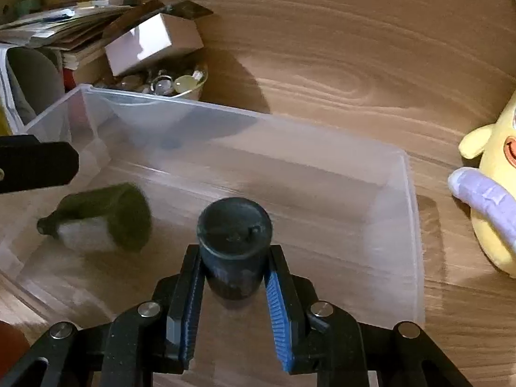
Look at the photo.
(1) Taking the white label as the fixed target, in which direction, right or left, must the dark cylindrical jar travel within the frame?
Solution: Left
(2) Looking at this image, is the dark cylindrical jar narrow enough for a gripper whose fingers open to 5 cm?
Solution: Yes
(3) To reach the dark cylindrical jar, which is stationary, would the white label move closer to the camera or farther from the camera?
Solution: Closer
